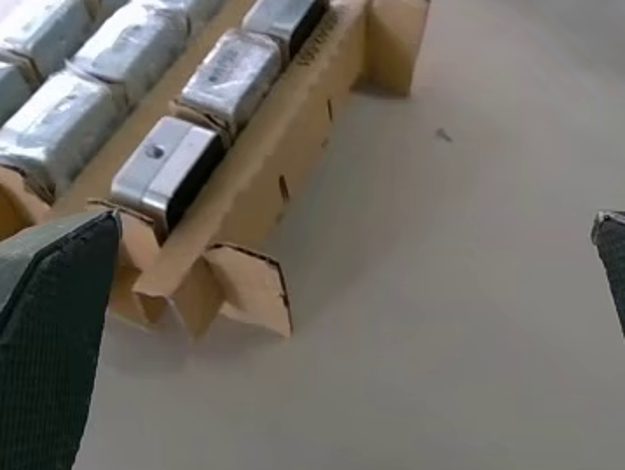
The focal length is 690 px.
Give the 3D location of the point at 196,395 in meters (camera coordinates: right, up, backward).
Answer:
(-0.037, -0.051, -0.220)

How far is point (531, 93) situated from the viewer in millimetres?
306

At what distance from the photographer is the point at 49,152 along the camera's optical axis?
0.751 ft

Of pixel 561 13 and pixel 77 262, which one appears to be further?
pixel 561 13

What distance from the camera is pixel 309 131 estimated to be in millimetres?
271

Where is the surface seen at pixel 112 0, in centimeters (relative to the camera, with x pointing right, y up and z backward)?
(-8.9, 10.4, -29.6)

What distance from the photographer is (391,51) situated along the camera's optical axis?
297 mm

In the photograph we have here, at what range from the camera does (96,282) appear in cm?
9.0

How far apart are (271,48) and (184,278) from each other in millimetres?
101

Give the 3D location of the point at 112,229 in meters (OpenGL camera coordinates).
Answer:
(-0.028, 0.001, -0.097)

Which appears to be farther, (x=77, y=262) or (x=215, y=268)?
(x=215, y=268)

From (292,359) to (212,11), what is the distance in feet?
0.51

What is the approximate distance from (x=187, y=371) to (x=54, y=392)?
0.15 metres

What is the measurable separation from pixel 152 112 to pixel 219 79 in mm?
30

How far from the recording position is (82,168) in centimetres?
24.1

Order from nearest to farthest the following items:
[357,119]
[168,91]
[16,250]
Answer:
[16,250]
[168,91]
[357,119]

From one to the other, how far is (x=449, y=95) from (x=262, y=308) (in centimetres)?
14.1

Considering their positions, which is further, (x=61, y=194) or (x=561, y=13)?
(x=561, y=13)

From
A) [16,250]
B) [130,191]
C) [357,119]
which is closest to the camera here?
[16,250]

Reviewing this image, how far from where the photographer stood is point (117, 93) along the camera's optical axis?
25.2 centimetres

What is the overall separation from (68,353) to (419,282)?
0.588ft

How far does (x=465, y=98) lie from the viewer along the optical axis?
306 millimetres

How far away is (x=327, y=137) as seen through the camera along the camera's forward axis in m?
0.29
